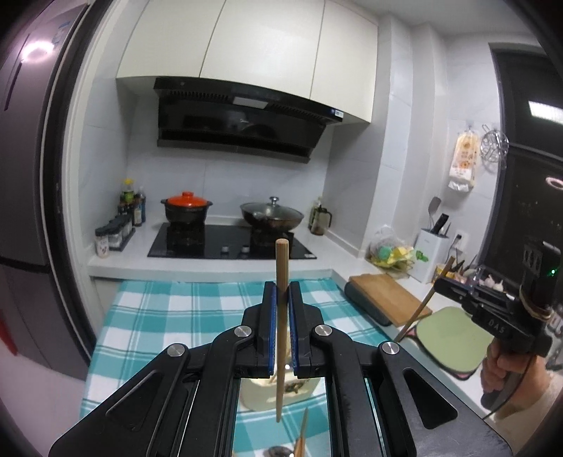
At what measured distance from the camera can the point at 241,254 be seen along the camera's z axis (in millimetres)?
919

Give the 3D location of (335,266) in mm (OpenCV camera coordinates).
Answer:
(250, 151, 958)

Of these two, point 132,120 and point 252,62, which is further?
point 132,120

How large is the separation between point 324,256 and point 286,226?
0.242 meters

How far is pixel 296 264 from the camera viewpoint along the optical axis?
921mm

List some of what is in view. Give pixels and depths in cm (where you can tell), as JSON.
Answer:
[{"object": "upright chopstick", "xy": [282, 281]}, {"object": "cream holder", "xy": [260, 394], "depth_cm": 30.8}]

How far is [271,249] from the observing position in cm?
101.7

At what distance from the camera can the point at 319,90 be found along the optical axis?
84.1 cm

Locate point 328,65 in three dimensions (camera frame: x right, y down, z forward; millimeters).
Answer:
(236, -810, 803)

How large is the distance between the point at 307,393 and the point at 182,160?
1203 millimetres

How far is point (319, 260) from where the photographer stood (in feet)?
3.270

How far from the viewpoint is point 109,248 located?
68.6 centimetres

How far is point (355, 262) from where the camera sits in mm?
1037

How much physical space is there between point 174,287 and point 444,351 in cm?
90.5

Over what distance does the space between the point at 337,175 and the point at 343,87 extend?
22.32 inches

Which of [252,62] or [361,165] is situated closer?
[252,62]

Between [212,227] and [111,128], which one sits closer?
[111,128]

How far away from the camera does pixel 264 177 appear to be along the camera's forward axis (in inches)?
50.58
